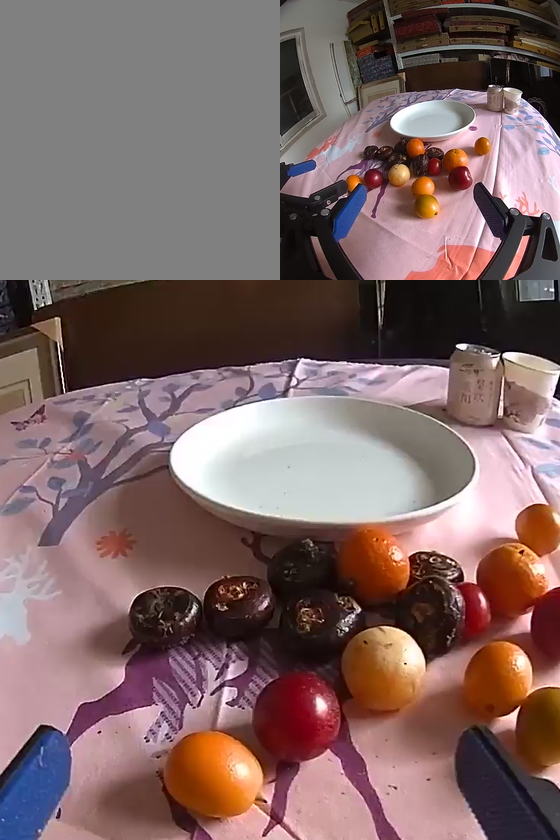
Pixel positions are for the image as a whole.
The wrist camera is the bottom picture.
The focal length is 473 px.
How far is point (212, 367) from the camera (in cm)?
117.8
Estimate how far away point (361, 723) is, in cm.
22.2
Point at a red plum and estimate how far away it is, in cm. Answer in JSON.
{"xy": [296, 716], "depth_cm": 19.2}
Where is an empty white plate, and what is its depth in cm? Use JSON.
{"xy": [322, 463], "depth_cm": 40.8}
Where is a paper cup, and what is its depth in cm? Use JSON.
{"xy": [530, 390], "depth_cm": 43.0}
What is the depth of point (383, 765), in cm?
20.2
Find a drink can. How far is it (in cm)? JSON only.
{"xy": [473, 384], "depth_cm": 45.2}
